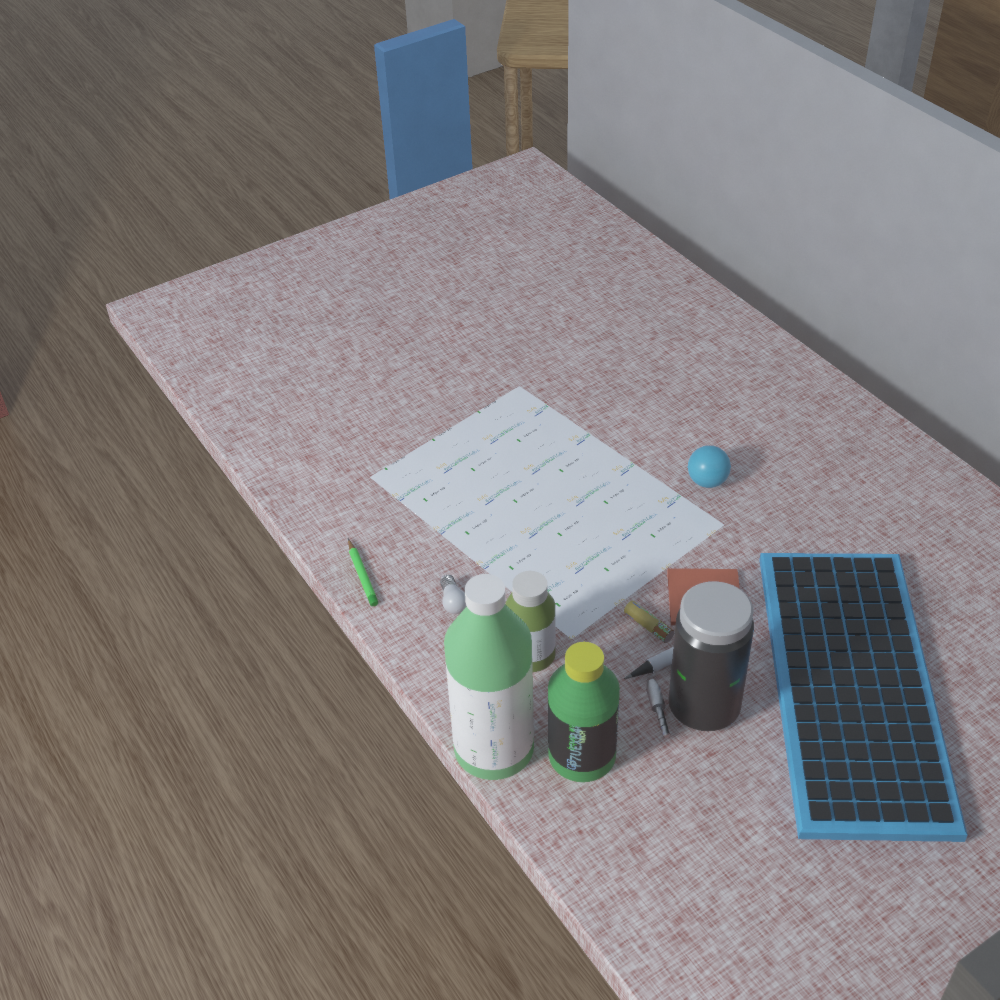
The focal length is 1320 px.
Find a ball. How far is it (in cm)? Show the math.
Position in the image: (709, 466)
Edges: (688, 466), (730, 466)
Apparent size = 730 - 688 = 42 px
True size ~ 4.1 cm
Depth = focal length * true size / apparent size = 1320 * 4.1 / 42 = 128.9 cm
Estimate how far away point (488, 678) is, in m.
1.00
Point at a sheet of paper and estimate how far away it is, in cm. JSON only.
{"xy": [547, 506], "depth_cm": 132.4}
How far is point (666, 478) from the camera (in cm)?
134.8
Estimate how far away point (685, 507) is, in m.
1.32
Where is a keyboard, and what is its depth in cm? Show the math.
Position in the image: (857, 701)
Edges: (780, 708), (931, 687)
Apparent size = sqrt((931 - 780)**2 + (708 - 687)**2) = 152 px
True size ~ 13.4 cm
Depth = focal length * true size / apparent size = 1320 * 13.4 / 152 = 116.4 cm
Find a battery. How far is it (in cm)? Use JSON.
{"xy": [649, 621], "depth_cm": 119.7}
